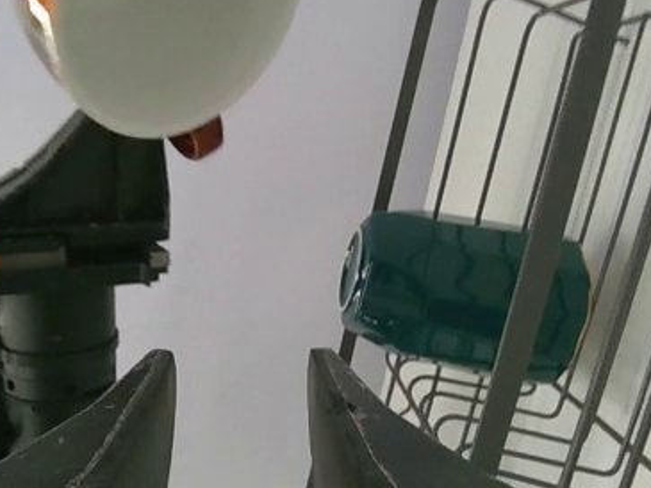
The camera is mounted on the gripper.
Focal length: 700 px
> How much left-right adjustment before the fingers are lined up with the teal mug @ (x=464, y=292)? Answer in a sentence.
Laterally, the teal mug @ (x=464, y=292) lies away from the gripper tips by 105 mm right.
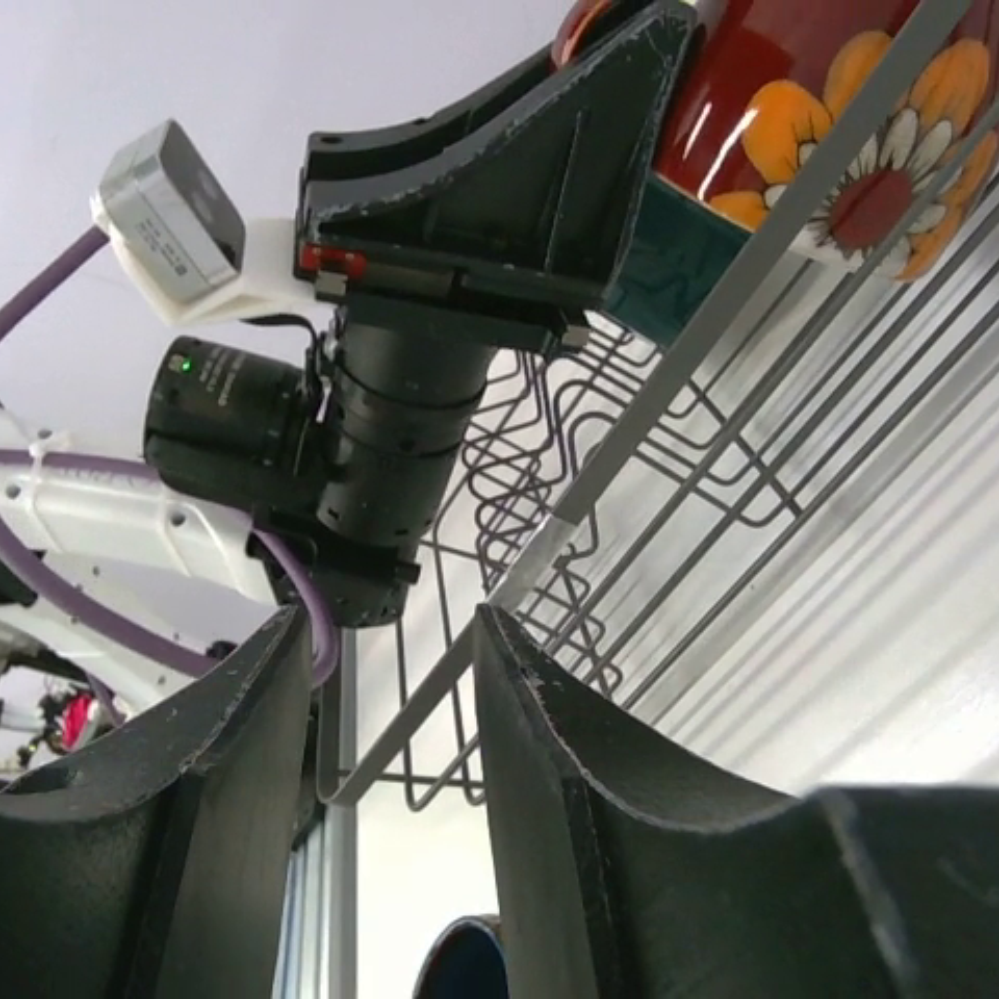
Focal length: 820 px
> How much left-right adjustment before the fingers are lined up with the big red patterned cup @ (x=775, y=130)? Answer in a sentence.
Laterally, the big red patterned cup @ (x=775, y=130) lies away from the gripper tips by 104 mm right.
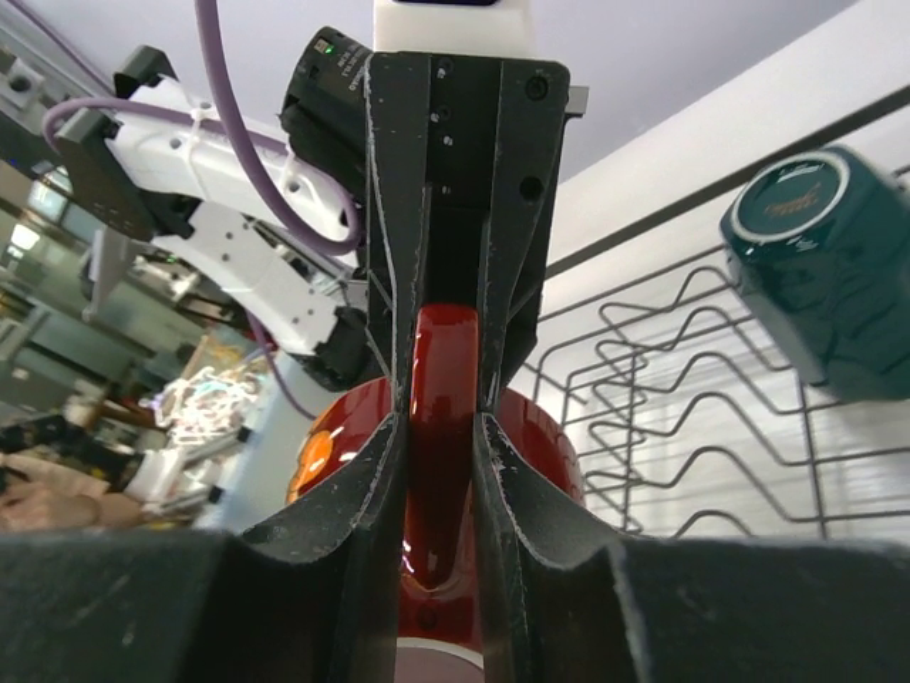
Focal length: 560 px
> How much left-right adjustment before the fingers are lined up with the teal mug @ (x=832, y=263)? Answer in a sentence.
Laterally, the teal mug @ (x=832, y=263) lies away from the gripper tips by 158 mm right.
